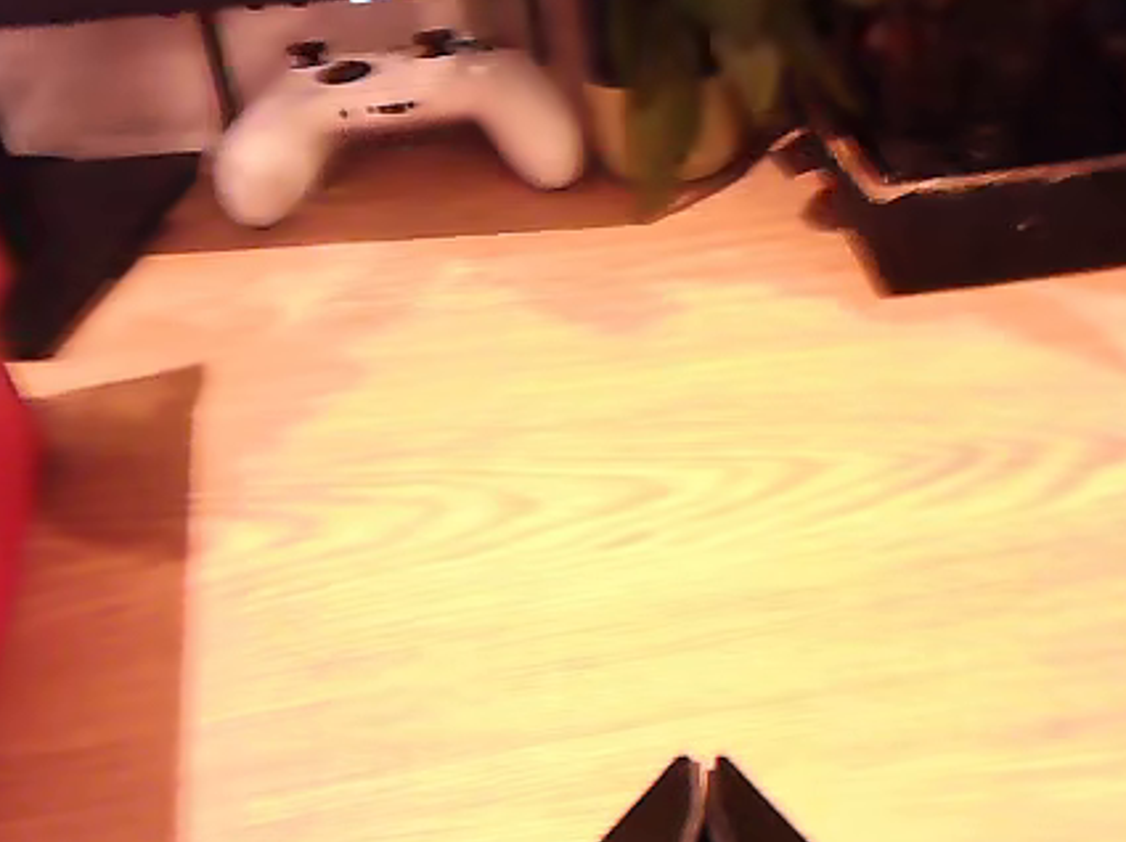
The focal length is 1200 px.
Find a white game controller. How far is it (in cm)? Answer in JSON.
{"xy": [271, 154], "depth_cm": 51.9}
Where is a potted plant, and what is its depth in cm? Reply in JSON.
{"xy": [1013, 70], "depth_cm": 45.9}
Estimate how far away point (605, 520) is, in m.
0.348
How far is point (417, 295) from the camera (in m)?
0.469
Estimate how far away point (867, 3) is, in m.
0.415
